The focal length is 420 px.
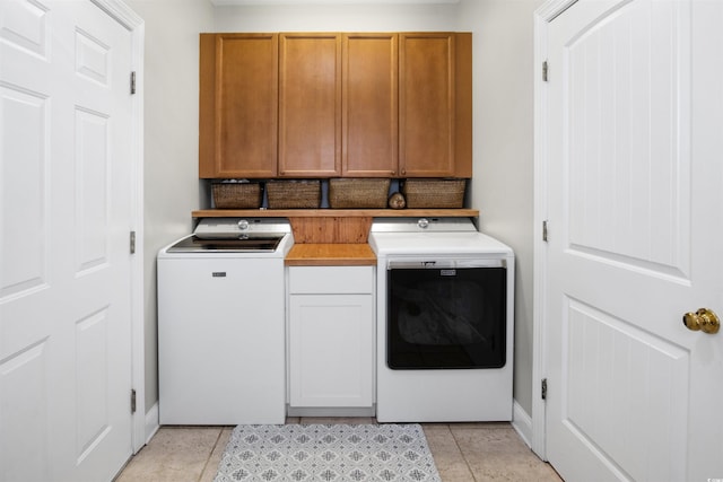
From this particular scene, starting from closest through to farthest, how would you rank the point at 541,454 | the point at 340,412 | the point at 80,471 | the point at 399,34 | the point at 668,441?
the point at 668,441
the point at 80,471
the point at 541,454
the point at 340,412
the point at 399,34

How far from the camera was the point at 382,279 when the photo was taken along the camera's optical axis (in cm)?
211

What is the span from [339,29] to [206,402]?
8.35 ft

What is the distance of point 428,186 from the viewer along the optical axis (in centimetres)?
278

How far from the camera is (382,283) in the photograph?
2.11m

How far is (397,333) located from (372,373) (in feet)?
0.85

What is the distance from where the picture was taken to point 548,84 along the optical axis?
5.79ft

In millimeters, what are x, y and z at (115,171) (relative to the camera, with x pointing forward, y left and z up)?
(1687, 991, 283)

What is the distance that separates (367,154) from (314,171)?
0.37 meters

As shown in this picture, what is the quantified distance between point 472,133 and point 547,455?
1845 millimetres

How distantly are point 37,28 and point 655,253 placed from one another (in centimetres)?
194

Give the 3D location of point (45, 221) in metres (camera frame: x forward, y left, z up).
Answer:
(1.30, 0.98, 0.06)

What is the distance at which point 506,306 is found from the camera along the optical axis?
6.98ft

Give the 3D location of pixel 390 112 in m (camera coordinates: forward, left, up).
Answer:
(2.72, -0.19, 0.84)

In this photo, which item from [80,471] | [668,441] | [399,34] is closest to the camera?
[668,441]

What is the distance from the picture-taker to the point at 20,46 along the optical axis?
3.92ft

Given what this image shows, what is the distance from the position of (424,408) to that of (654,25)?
1.82 m

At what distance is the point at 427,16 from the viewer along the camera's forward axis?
2.92 metres

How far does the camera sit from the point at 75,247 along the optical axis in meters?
1.44

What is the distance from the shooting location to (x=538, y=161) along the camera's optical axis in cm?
182

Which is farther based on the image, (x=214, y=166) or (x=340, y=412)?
(x=214, y=166)

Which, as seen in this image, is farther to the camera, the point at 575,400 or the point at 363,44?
the point at 363,44

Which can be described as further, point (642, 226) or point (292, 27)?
point (292, 27)
